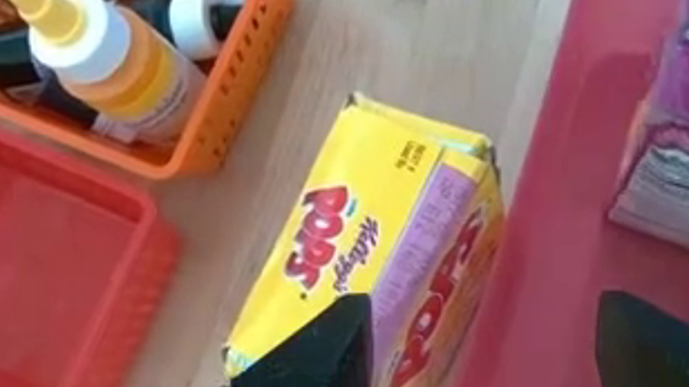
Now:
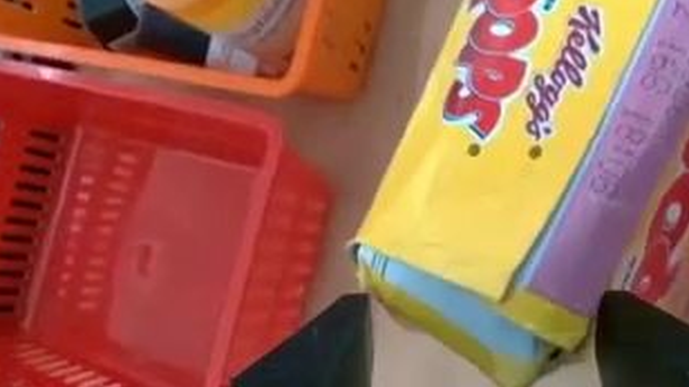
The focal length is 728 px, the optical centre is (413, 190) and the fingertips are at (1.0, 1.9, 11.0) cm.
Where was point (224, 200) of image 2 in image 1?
[83, 233]
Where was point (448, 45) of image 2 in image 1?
[290, 224]
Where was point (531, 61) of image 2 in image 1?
[338, 246]
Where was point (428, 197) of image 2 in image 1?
[275, 322]
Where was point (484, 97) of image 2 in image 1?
[310, 264]
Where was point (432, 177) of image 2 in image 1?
[278, 310]
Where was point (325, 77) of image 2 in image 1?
[195, 163]
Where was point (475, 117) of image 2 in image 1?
[304, 276]
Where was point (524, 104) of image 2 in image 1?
[333, 271]
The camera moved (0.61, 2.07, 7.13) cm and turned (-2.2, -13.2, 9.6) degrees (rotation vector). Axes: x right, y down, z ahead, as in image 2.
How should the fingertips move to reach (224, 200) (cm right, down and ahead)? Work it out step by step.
Same point in image 1: (83, 233)
Lens distortion: small
Without the rotation = (83, 233) rotated by (2.2, 13.2, -9.6) degrees = (277, 240)
Parallax in x = 277 - 224 = 53 px
Pixels from centre = 277 - 413 = -136 px
Depth = (focal length * move right - pixels from centre * move ahead) / parallax = (728 * 0.61 - (-136) * 7.13) / 53 = (444.08 - (-969.68)) / 53 = 1413.76 / 53 = 26.7 cm
Right of the camera = (x - centre x) * depth / focal length = (224 - 413) * 26.7 / 728 = -6.9 cm
Down from the camera = (y - centre y) * depth / focal length = (200 - 190) * 26.7 / 728 = 0.4 cm
From the fingertips = (right, down, depth) - fingertips = (-6.9, 0.4, 26.7) - (1.0, 1.9, 11.0) = (-7.9, -1.5, 15.7) cm
Between the fingers? no
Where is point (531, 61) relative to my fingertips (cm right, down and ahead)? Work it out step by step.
Same point in image 1: (338, 246)
Lens distortion: small
Without the rotation = (338, 246) rotated by (2.2, 13.2, -9.6) degrees = (514, 216)
Parallax in y = 216 - 61 = 155 px
Pixels from centre = 216 - 190 = 26 px
Depth = (focal length * move down - pixels from centre * move ahead) / parallax = (728 * 2.07 - 26 * 7.13) / 155 = (1506.96 - 185.38) / 155 = 1321.58 / 155 = 8.5 cm
Right of the camera = (x - centre x) * depth / focal length = (531 - 413) * 8.5 / 728 = 1.4 cm
Down from the camera = (y - centre y) * depth / focal length = (61 - 190) * 8.5 / 728 = -1.5 cm
From the fingertips = (right, down, depth) - fingertips = (1.4, -1.5, 8.5) - (1.0, 1.9, 11.0) = (0.4, -3.4, -2.5) cm
Between the fingers? no
